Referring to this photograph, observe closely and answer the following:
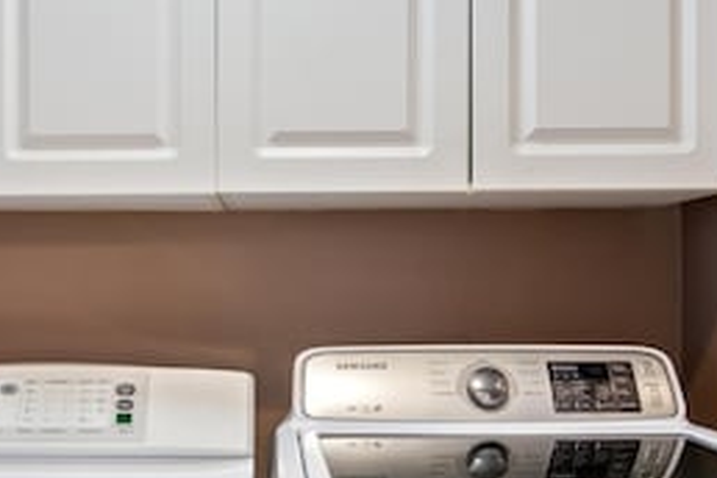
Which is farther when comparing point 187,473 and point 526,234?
point 526,234

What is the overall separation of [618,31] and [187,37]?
2.14 ft

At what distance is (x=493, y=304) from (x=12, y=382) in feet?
2.99

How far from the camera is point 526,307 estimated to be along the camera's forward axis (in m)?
1.75

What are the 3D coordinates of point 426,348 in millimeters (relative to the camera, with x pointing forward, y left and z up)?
(1566, -113, -195)

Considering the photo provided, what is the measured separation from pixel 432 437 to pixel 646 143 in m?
0.56

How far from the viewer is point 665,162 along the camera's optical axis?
1.44 m

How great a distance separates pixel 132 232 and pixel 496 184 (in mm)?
695

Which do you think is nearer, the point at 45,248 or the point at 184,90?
the point at 184,90

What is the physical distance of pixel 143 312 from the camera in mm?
1660

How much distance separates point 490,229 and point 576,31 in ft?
1.44

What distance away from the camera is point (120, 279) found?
166cm

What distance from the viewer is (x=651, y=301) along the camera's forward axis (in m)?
1.77

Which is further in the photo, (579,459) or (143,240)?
(143,240)

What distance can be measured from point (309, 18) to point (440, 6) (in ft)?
0.65

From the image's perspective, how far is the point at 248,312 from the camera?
168 centimetres

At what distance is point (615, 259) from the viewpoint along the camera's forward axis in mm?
1769

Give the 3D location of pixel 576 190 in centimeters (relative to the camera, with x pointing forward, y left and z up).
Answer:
(145, -33, 7)

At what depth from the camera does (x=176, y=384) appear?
151cm

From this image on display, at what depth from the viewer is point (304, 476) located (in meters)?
1.10

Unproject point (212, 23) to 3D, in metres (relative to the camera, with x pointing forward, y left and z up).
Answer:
(1.37, 0.23, 0.33)
